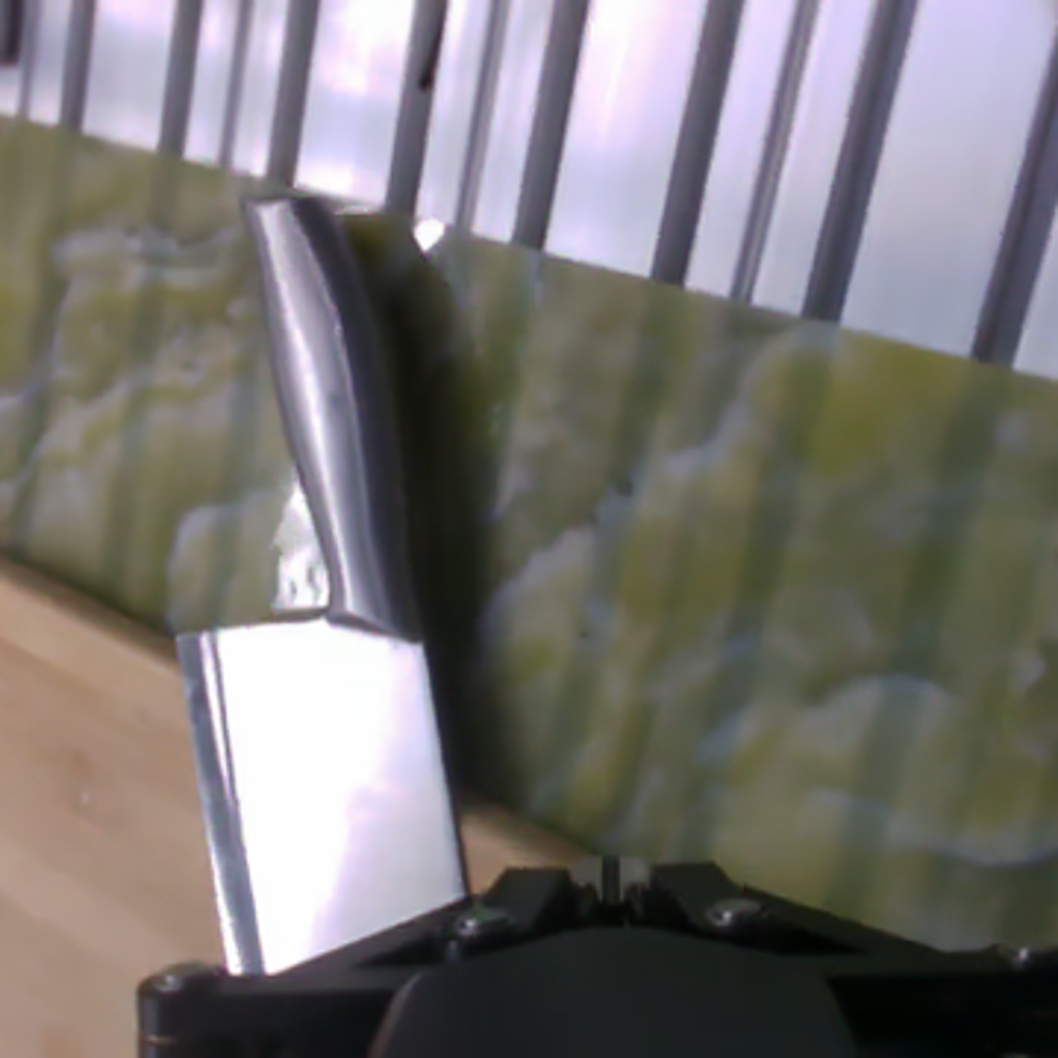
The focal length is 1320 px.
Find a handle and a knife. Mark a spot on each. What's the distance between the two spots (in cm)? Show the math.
Handle: pixel (321, 321), depth ≈ 33.3 cm
Knife: pixel (336, 850), depth ≈ 35.4 cm
Gap across the image ≈ 13.8 cm
Depth gap = 35.4 - 33.3 = 2.1 cm
Straight-line distance = √(gap across the image² + depth gap²) = √(13.8² + 2.1²) = 14.0 cm
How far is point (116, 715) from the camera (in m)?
0.39
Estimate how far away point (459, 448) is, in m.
0.35
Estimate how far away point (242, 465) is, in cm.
37.9
